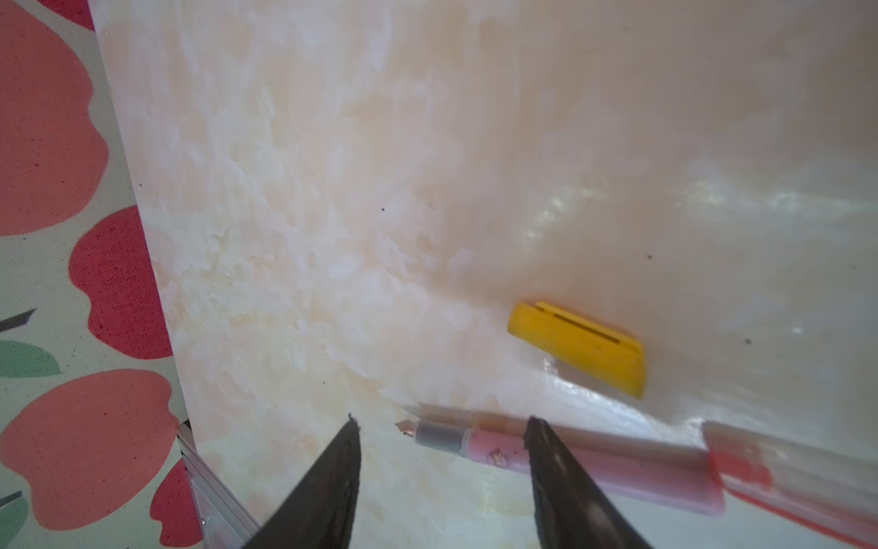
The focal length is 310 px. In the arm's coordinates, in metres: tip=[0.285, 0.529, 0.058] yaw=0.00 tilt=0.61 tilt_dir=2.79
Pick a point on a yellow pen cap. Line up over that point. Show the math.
Yellow pen cap: pixel (577, 349)
Where the gripper would land: (490, 372)
Gap right in the image ≈ 0.032 m
Gap up in the image ≈ 0.024 m
Image right, in the arm's axes = (cos(yaw), sin(yaw)) = (cos(0.00), sin(0.00)) = (1.000, 0.000)
Image up, in the arm's axes = (-sin(yaw), cos(yaw)) = (0.000, 1.000)
Move = gap right · image right + gap up · image up = 0.032 · (1.000, 0.000) + 0.024 · (0.000, 1.000) = (0.032, 0.024) m
New position = tip + move = (0.285, 0.529) + (0.032, 0.024) = (0.317, 0.553) m
Length of the move = √(0.032² + 0.024²) = 0.040 m
Lined up already (within 0.02 m)? 0.040 ≥ 0.02, so no
